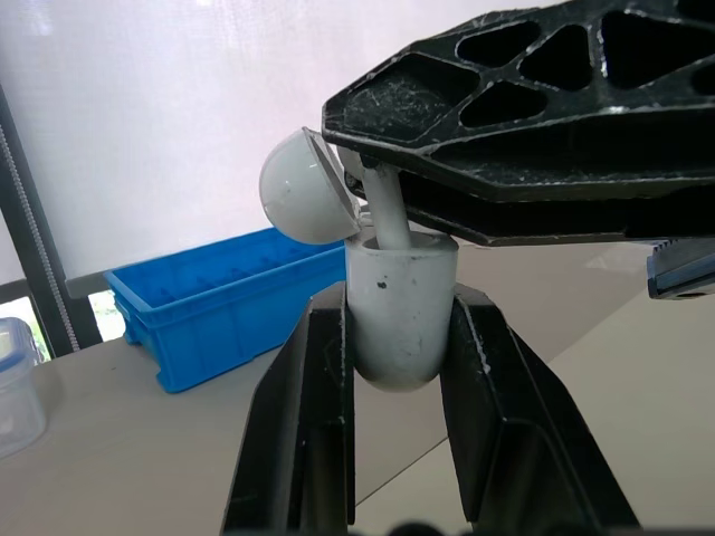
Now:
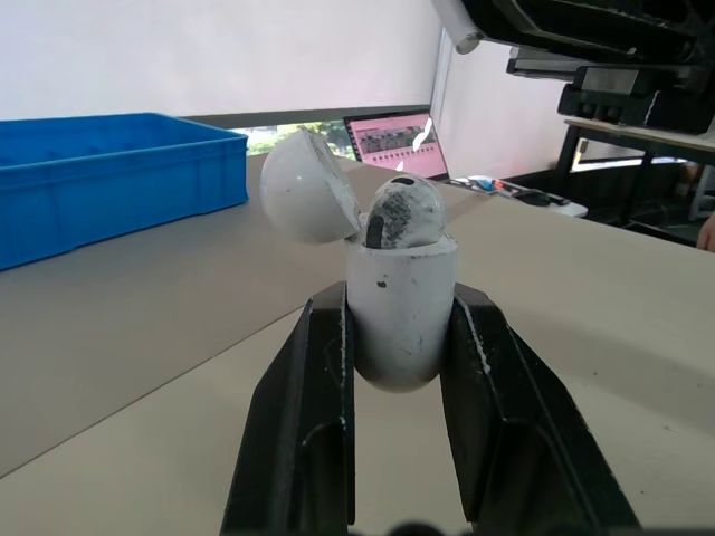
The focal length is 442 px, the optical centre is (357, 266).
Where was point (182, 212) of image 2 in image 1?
hidden
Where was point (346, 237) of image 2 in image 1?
on the gripper
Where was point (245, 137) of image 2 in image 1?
hidden
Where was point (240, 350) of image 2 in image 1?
[407, 475]
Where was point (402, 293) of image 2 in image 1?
moved
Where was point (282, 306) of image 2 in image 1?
hidden
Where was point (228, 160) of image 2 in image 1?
hidden
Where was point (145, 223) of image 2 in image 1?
hidden
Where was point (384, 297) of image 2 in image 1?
moved
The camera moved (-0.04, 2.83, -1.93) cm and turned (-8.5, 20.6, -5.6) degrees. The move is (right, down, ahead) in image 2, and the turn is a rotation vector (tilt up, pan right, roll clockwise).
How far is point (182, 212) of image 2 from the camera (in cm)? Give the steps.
Same point in image 1: hidden, so can't triangulate
Estimated depth ~ 48.5 cm
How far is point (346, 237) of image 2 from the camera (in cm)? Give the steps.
Same point in image 1: it moves with the camera, so can't triangulate
Estimated depth ~ 7.7 cm
